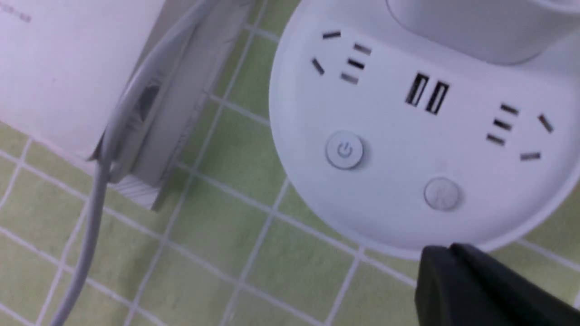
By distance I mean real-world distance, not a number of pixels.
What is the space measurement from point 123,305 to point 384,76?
180 millimetres

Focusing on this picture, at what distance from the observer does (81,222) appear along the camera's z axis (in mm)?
229

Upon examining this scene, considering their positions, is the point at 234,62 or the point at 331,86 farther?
the point at 234,62

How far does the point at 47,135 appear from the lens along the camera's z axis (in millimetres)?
186

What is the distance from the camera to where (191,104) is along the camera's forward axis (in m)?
0.21

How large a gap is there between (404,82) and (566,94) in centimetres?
6.2

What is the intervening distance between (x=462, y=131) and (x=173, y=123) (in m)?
0.14

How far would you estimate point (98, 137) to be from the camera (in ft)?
0.60

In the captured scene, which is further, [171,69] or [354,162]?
[171,69]

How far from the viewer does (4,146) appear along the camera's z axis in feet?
0.78

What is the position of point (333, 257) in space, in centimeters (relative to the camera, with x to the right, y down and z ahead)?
(1.7, 4.4, 20.7)

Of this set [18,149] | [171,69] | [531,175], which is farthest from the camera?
[18,149]

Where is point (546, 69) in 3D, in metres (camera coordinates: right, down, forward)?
(0.098, -0.040, 0.163)

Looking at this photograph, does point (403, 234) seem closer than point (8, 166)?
Yes

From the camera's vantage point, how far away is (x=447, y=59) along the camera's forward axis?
0.554 feet

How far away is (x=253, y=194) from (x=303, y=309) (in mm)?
64

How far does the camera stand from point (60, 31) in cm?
18.7

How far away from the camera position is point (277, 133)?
184 millimetres

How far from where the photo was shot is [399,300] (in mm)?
202

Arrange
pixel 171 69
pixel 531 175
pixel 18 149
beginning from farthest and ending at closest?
1. pixel 18 149
2. pixel 171 69
3. pixel 531 175

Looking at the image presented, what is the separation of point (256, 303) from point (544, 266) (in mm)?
140

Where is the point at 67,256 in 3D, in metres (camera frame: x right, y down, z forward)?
(-0.129, 0.048, 0.230)

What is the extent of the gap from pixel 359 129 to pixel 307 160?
0.084 ft
